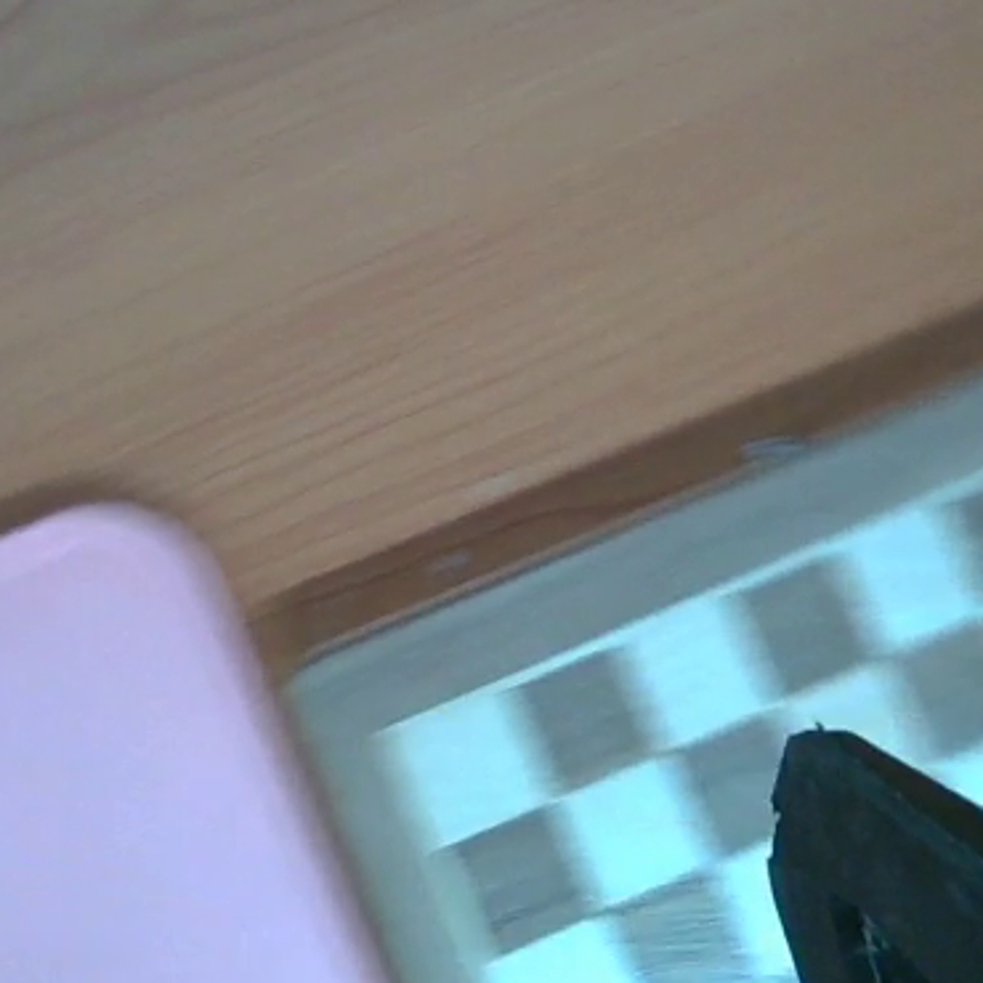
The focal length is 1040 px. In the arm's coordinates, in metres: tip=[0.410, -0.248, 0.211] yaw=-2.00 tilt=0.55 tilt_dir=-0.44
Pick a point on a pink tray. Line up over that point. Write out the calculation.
Pink tray: at (142, 896)
Going straight down, the gripper lands at: (349, 637)
Gap right in the picture: about -0.056 m
Gap up in the picture: about -0.072 m
Picture right, in the arm's axes = (cos(yaw), sin(yaw)) = (cos(-2.00), sin(-2.00)) = (-0.416, -0.909)
Picture up, in the arm's axes = (-sin(yaw), cos(yaw)) = (0.909, -0.416)
Move = gap right * picture right + gap up * picture up = -0.056 * (-0.416, -0.909) + (-0.072) * (0.909, -0.416) = (-0.042, 0.081) m
New position = tip + move = (0.410, -0.248) + (-0.042, 0.081) = (0.368, -0.167) m
Distance to move = sqrt((-0.042)^2 + 0.081^2) = 0.091 m
Lined up already (within 0.02 m)? 0.091 >= 0.02, so no
